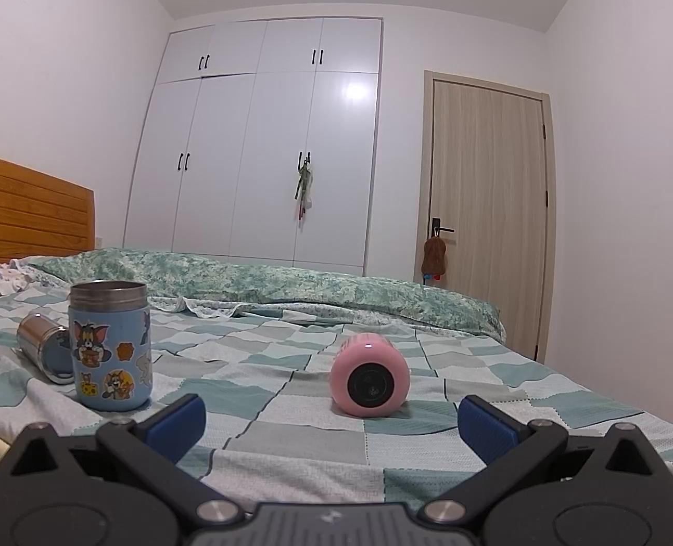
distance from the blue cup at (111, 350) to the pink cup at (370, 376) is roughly 9.7 in
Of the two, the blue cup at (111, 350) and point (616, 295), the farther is point (616, 295).
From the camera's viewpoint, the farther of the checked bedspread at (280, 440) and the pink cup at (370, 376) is the pink cup.
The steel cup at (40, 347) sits 13.0 in from the camera.
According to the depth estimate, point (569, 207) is 85.9 in from the camera.
